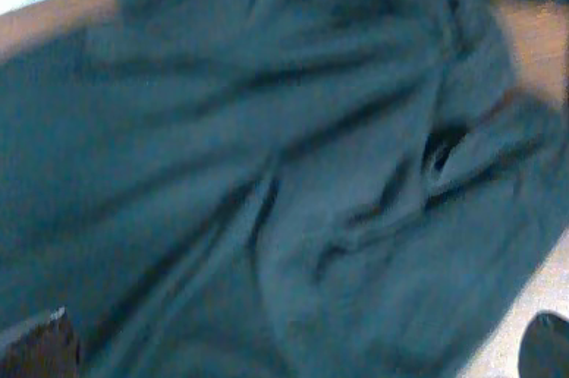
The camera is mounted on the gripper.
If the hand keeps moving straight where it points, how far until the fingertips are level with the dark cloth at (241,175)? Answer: Around 9.4 inches to go.
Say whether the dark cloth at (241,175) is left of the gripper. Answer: yes
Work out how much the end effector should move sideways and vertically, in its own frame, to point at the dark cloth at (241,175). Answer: Move the gripper 1.7 inches to the left and 3.2 inches down.
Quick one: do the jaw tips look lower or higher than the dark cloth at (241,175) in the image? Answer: The jaw tips are lower in the image.
